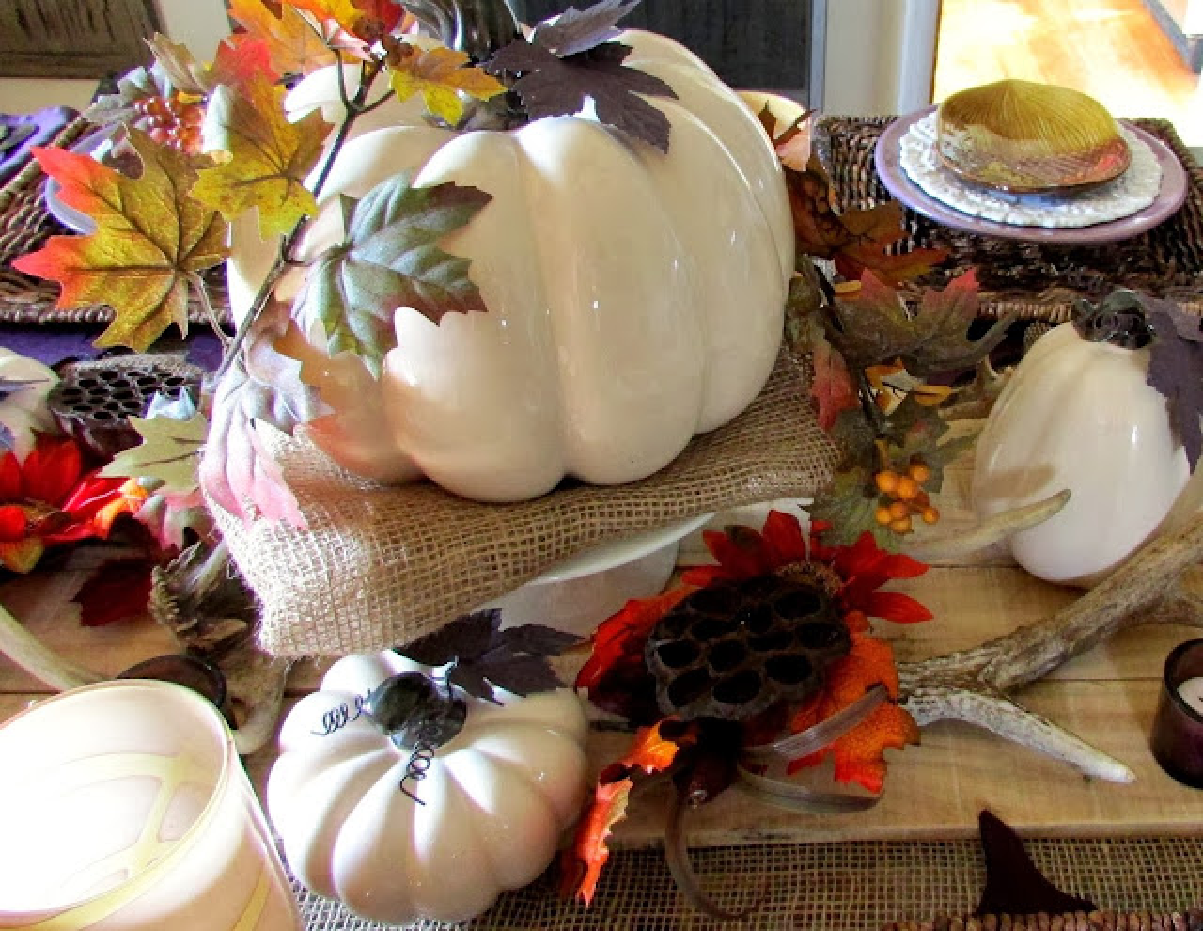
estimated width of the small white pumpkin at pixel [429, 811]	12.1 cm
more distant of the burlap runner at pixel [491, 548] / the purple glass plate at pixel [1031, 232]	The purple glass plate
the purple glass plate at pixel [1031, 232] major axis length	23.1 cm
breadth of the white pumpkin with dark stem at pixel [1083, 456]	13.8 cm
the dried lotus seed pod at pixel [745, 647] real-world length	9.5 cm
